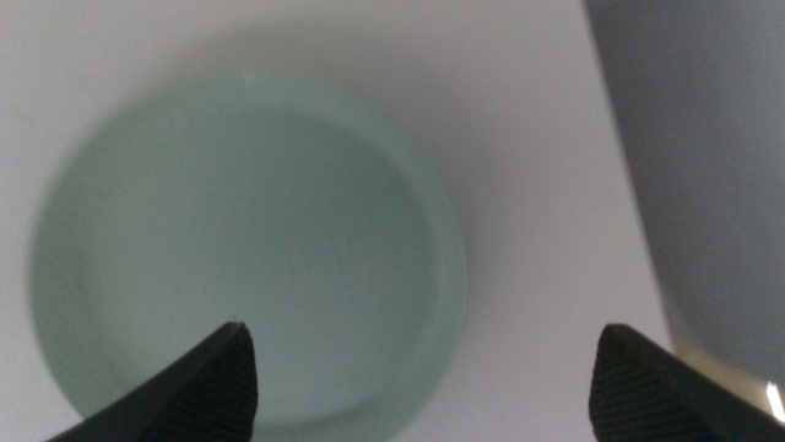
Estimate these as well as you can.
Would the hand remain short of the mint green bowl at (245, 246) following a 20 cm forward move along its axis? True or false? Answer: False
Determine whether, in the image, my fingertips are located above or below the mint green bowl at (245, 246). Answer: Below
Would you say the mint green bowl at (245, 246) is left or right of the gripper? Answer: Left
